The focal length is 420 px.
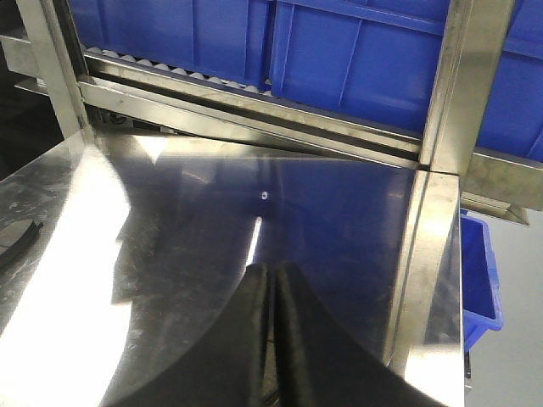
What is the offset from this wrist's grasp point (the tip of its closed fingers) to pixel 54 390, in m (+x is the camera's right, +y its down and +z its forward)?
(-0.174, 0.133, 0.222)

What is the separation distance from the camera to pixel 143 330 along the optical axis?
38.8 cm

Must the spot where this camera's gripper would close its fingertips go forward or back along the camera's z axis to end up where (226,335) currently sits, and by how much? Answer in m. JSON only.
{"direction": "back", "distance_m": 0.041}

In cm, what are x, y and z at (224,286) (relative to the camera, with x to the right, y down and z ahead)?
(-4.6, 9.9, 43.0)

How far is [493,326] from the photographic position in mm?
884

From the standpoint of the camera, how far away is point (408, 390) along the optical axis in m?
0.062

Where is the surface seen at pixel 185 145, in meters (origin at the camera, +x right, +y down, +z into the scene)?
(-0.135, -0.071, 0.676)

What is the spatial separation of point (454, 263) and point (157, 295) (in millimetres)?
310

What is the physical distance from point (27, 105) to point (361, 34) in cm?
81.2

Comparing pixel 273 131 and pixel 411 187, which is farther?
pixel 273 131

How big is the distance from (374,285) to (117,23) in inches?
26.22

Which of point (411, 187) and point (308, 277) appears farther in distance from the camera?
point (411, 187)

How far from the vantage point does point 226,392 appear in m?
0.060

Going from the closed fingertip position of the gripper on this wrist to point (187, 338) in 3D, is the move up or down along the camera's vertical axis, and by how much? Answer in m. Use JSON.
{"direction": "down", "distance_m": 0.105}

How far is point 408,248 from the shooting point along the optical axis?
470mm

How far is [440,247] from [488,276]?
0.628m

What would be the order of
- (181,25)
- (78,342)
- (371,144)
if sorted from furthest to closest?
(181,25) → (371,144) → (78,342)

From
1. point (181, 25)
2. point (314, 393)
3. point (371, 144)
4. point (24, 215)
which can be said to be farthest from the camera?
point (181, 25)

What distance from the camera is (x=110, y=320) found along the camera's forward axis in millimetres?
397

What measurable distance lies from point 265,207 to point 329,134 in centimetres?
20.0

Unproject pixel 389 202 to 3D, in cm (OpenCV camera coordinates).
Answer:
(15.3, 1.7, 54.1)

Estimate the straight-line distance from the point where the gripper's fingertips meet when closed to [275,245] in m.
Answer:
0.360

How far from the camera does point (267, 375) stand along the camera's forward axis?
340 mm

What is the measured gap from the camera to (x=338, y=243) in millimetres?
480

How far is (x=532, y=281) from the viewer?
57.22 inches

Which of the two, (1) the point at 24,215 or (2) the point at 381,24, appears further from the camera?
(2) the point at 381,24

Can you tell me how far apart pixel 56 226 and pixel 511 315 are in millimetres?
1350
